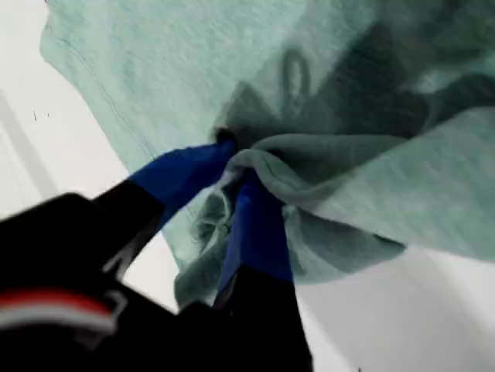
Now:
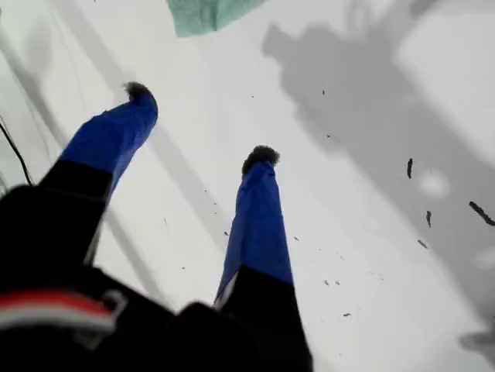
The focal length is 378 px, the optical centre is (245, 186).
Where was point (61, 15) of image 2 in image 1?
out of view
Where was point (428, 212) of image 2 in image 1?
out of view
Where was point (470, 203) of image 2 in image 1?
out of view
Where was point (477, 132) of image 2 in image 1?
out of view
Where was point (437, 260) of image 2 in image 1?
out of view
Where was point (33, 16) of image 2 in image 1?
out of view
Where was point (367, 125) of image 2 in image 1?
out of view
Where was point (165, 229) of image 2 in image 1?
out of view
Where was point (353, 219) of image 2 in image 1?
out of view
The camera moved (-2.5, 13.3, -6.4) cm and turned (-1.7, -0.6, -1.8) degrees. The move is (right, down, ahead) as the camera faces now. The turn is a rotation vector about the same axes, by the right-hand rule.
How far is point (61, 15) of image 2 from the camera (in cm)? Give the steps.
Same point in image 1: out of view, so can't triangulate
Depth ≈ 35.6 cm
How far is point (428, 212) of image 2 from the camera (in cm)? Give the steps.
Same point in image 1: out of view, so can't triangulate
Depth ≈ 21.3 cm
